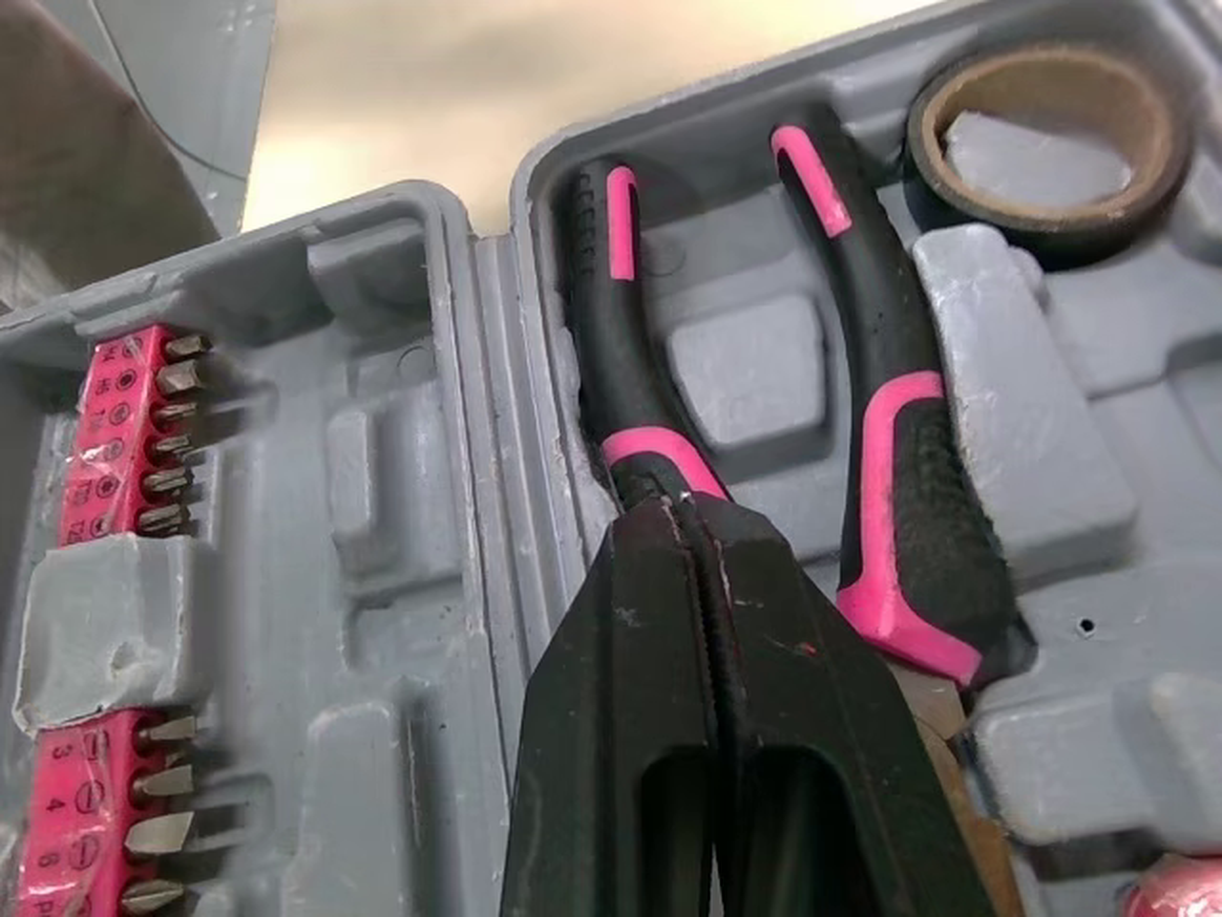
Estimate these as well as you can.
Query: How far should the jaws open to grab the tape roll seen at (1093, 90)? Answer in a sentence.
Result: The estimated width of the tape roll seen at (1093, 90) is 0.043 m.
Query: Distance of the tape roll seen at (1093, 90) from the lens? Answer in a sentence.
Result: The tape roll seen at (1093, 90) lies at roughly 0.125 m from the camera.
